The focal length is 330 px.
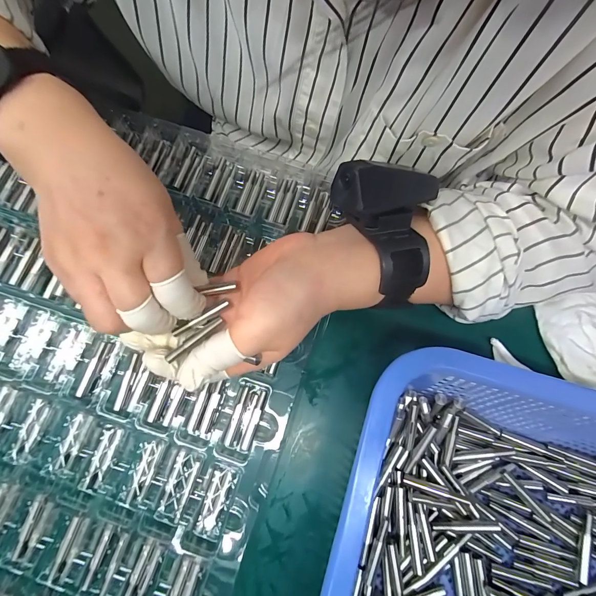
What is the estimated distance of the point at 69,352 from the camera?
0.26 metres

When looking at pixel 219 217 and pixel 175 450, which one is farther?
pixel 219 217

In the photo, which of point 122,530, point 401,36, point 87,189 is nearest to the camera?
point 87,189

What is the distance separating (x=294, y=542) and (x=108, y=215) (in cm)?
25.0

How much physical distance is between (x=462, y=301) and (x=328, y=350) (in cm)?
10.7

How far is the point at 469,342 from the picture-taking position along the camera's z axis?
11.07 inches

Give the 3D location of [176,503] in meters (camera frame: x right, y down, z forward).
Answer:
(-0.088, 0.148, 0.237)

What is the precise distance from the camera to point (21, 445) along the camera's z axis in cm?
24.5

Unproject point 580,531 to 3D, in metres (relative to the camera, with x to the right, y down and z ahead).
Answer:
(0.200, 0.165, 0.232)

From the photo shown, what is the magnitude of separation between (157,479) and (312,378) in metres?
0.14

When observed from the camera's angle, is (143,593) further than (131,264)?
Yes

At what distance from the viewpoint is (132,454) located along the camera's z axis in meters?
0.24

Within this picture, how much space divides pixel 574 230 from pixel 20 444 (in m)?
0.42

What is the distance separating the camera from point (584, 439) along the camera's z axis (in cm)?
23.5

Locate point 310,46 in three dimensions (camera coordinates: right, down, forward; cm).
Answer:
(0.9, -17.8, 23.3)

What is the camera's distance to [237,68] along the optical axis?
27.7cm

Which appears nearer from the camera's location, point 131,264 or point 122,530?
point 131,264

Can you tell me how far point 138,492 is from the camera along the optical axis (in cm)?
23.8

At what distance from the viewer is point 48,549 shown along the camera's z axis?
0.23 metres

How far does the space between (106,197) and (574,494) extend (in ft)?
1.19

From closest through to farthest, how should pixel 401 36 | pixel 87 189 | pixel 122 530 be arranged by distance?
1. pixel 87 189
2. pixel 401 36
3. pixel 122 530

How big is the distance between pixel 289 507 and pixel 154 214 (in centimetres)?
22.3

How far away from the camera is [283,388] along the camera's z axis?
0.26 m
